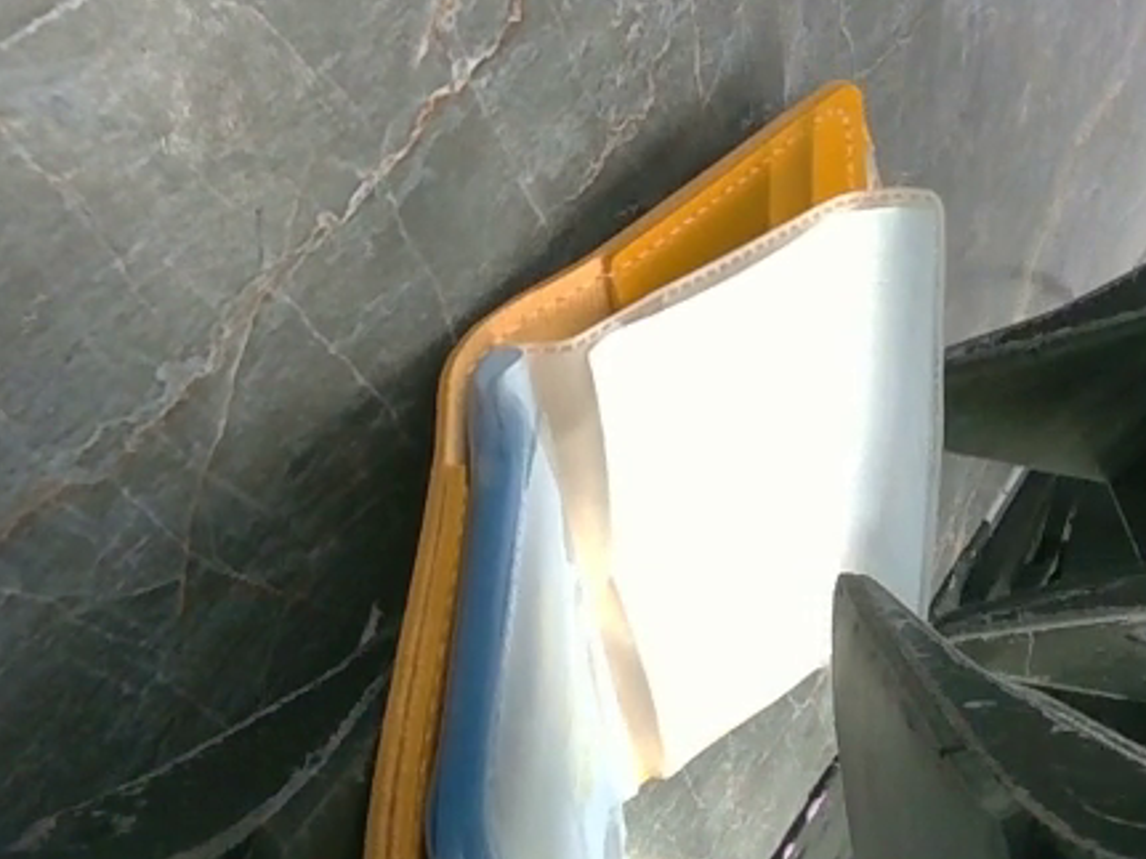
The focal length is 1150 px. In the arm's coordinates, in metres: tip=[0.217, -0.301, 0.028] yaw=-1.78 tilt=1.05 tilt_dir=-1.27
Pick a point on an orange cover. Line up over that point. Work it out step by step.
Orange cover: at (801, 166)
Going straight down, the gripper lands at: (577, 573)
Gap right in the image ~ 0.057 m
Gap up in the image ~ 0.045 m
Image right, in the arm's axes = (cos(yaw), sin(yaw)) = (cos(-1.78), sin(-1.78)) = (-0.208, -0.978)
Image up, in the arm's axes = (-sin(yaw), cos(yaw)) = (0.978, -0.208)
Move = gap right * image right + gap up * image up = 0.057 * (-0.208, -0.978) + 0.045 * (0.978, -0.208) = (0.032, -0.065) m
Goal = tip + move = (0.217, -0.301) + (0.032, -0.065) = (0.249, -0.366) m
Distance to move = sqrt(0.032**2 + (-0.065)**2) = 0.072 m
Lined up to begin with (within 0.02 m)? 0.072 >= 0.02, so no
